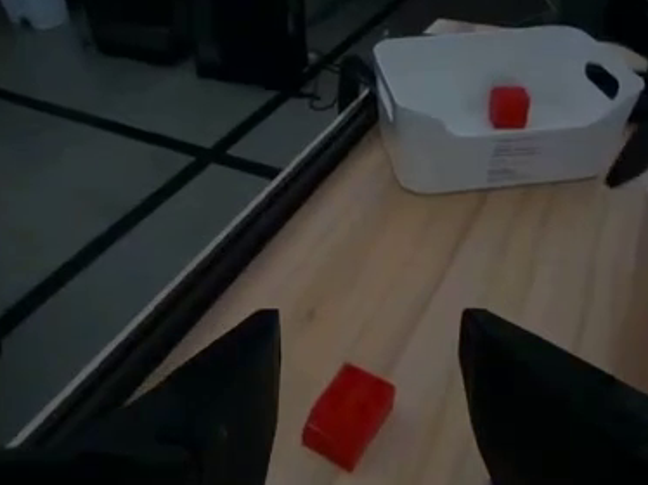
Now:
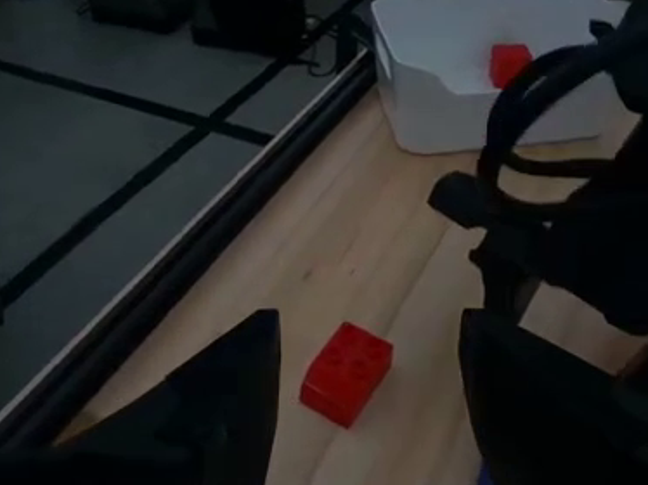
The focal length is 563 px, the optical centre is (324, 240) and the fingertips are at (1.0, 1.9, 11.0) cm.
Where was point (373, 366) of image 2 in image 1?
[375, 407]
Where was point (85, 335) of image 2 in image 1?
[96, 366]
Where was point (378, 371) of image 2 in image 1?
[380, 412]
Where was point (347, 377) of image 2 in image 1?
[350, 418]
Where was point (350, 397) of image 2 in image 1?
[353, 439]
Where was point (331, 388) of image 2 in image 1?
[334, 430]
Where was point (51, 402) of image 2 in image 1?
[66, 429]
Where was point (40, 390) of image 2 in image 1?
[56, 416]
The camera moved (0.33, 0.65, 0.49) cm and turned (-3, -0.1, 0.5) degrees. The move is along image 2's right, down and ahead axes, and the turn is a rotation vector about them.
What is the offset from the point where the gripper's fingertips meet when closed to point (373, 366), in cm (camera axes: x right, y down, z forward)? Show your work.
In image 1: (375, 407)
Lens distortion: small
Without the rotation = (375, 407) rotated by (3, 0.1, -0.5) degrees = (377, 375)
Shift in y = 375 - 366 = 9 px, too small to triangulate
Depth by eye ~ 30.0 cm
Right of the camera = (x - centre x) * depth / focal length = (373 - 324) * 30.0 / 563 = 2.6 cm
Down from the camera = (y - centre y) * depth / focal length = (366 - 240) * 30.0 / 563 = 6.7 cm
Offset = (right, down, depth) - fingertips = (2.6, 6.7, 30.0) - (1.0, 1.9, 11.0) = (1.6, 4.8, 19.0) cm
If I closed now, would that point be between the fingertips? no
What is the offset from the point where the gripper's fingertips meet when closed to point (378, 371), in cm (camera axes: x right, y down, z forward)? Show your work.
In image 1: (380, 412)
Lens distortion: small
Without the rotation = (380, 412) rotated by (3, 0.1, -0.5) degrees = (382, 380)
Shift in y = 380 - 371 = 9 px, too small to triangulate
Depth by eye ~ 30.4 cm
Right of the camera = (x - centre x) * depth / focal length = (378 - 324) * 30.4 / 563 = 2.9 cm
Down from the camera = (y - centre y) * depth / focal length = (371 - 240) * 30.4 / 563 = 7.1 cm
Offset = (right, down, depth) - fingertips = (2.9, 7.1, 30.4) - (1.0, 1.9, 11.0) = (1.9, 5.2, 19.4) cm
If I closed now, would that point be between the fingertips? no
